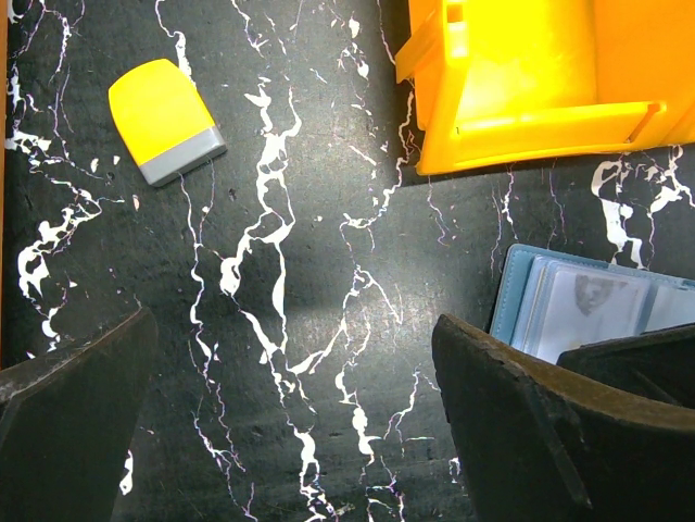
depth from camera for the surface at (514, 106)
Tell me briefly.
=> 26.5 cm or so.
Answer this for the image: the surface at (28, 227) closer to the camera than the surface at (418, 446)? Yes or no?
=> Yes.
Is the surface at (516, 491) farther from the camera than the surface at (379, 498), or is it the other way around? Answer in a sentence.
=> The surface at (379, 498) is further.
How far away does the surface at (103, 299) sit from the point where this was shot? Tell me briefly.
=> Looks like 24.2 cm.
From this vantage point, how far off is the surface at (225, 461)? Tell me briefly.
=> Maybe 26.1 cm.
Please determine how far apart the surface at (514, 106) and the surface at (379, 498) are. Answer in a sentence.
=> My estimate is 23.5 cm.
